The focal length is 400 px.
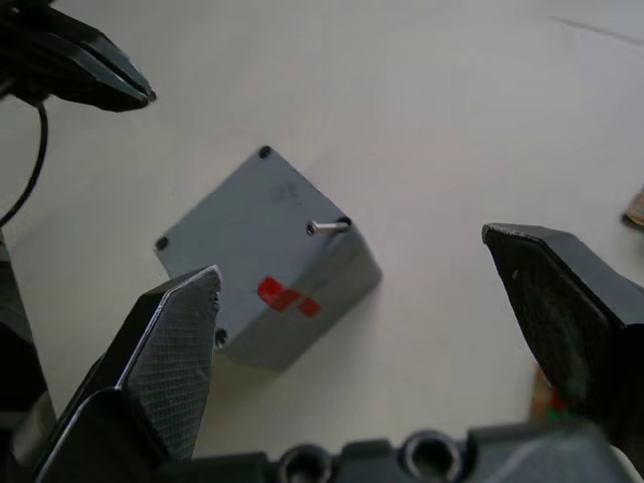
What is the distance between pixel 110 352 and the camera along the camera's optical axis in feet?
0.214

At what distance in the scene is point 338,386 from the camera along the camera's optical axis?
18.8 centimetres

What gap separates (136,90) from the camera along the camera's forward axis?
0.169 m

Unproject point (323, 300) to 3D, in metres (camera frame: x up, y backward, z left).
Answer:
(-0.028, -0.182, -0.001)

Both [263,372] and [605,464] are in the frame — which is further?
[263,372]

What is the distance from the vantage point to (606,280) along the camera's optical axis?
2.57 inches

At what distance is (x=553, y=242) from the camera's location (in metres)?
0.075

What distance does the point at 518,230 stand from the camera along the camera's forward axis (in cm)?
8.7

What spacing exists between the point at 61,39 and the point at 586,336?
208mm

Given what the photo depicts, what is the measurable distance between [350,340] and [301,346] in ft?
0.082

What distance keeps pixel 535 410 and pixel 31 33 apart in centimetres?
25.6

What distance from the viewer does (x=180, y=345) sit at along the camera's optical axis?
77 millimetres

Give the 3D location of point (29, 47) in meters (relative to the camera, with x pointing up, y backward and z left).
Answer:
(0.079, -0.159, 0.120)

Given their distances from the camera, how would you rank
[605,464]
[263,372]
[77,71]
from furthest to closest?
[263,372], [77,71], [605,464]

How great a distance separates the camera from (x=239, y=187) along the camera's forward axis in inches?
7.27

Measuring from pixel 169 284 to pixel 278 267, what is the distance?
2.94 inches

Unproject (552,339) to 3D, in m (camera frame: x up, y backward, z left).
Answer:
(-0.019, -0.075, -0.044)

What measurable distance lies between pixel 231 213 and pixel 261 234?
0.020 meters

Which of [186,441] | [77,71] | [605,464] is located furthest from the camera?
[77,71]

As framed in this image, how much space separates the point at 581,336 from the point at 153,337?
0.241 ft

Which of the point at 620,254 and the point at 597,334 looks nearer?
the point at 597,334

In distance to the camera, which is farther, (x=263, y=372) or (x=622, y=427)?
(x=263, y=372)

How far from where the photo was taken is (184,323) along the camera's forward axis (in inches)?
3.17
